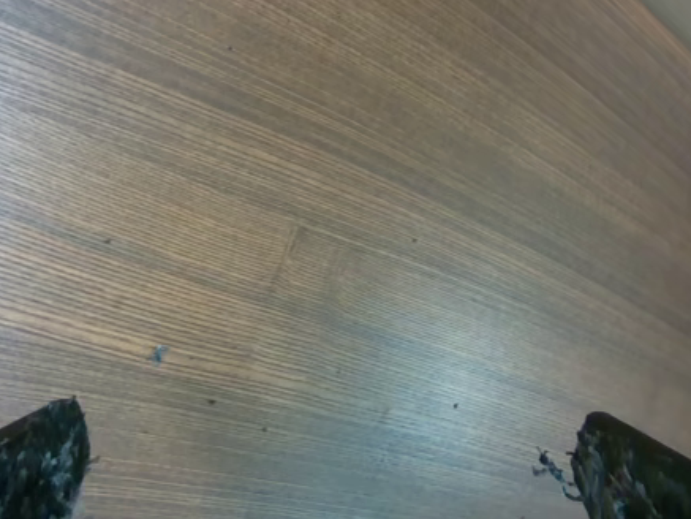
Q: Of the spot at (573, 312) and the spot at (256, 372), which sits deeper in the scene?
A: The spot at (573, 312)
Q: If I'm looking through this camera, how far away is the spot at (8, 325) (cm)? No need to be exact.
A: Roughly 24 centimeters
Q: Distance of the spot at (241, 98) from the lens (cm)? No need to be exact.
A: Roughly 28 centimeters
Q: What's the distance from my viewpoint to the spot at (154, 488) (cm)? No need to be exact.
A: Roughly 28 centimeters
Q: What's the distance from my viewpoint to the spot at (339, 67) (cm)? No need to be exact.
A: Roughly 31 centimeters
Q: Along the viewing direction, how far away is the spot at (188, 386) (cm)? No need to be exact.
A: Roughly 28 centimeters
